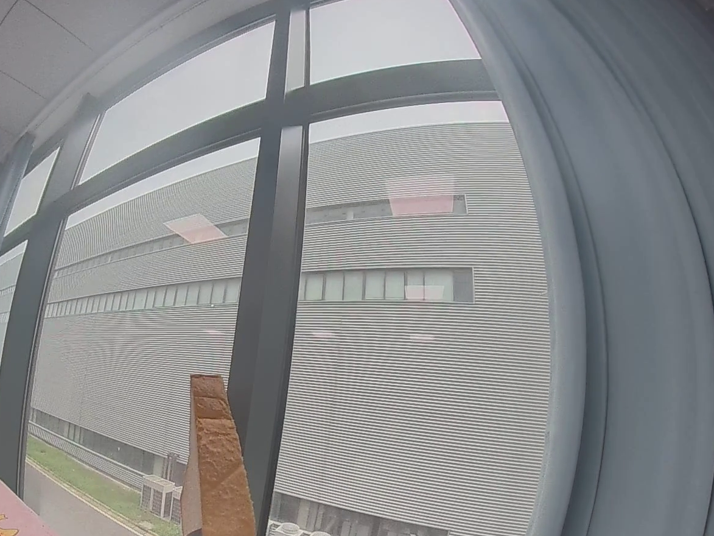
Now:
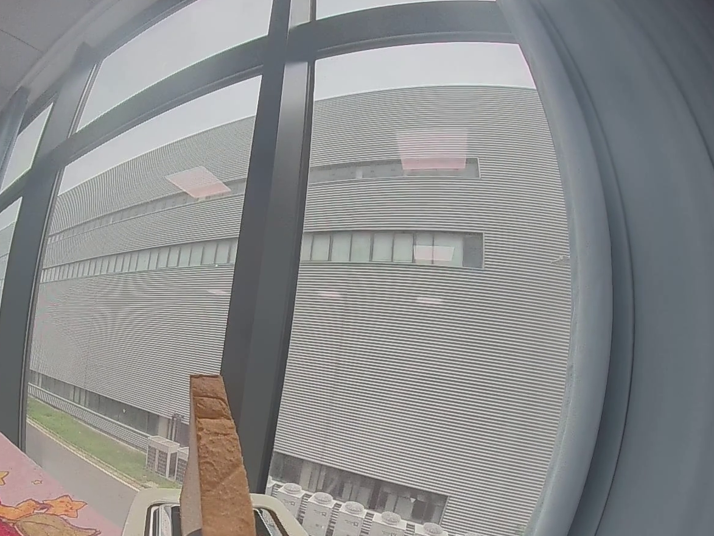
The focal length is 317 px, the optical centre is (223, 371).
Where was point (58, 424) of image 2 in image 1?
[52, 461]
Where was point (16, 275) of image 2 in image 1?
[15, 312]
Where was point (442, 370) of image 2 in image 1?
[436, 407]
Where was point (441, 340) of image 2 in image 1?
[433, 378]
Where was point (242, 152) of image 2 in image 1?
[235, 194]
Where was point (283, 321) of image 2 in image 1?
[280, 364]
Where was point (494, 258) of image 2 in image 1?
[483, 292]
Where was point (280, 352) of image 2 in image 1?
[278, 394]
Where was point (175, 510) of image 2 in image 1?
out of view
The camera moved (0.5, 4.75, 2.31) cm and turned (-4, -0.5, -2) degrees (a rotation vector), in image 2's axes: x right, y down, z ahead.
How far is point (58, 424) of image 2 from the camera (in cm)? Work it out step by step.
Same point in image 1: (52, 461)
Lens distortion: too large to triangulate
Estimated depth ≈ 131.0 cm
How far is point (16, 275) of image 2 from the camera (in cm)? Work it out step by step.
Same point in image 1: (15, 312)
Lens distortion: too large to triangulate
Estimated depth ≈ 144.0 cm
